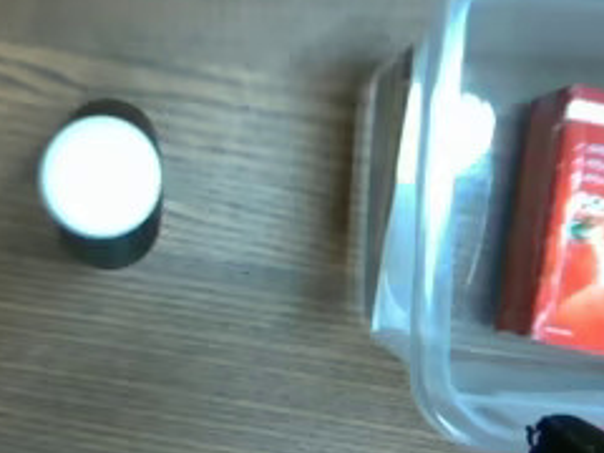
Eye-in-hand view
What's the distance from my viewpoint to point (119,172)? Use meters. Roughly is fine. 0.19 meters.
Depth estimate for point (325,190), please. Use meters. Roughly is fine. 0.32 meters from the camera.
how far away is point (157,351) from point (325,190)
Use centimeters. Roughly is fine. 9 centimeters or so.
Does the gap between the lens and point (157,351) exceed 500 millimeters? Nope
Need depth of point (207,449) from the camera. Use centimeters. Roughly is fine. Roughly 31 centimeters.
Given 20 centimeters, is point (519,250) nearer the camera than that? Nope
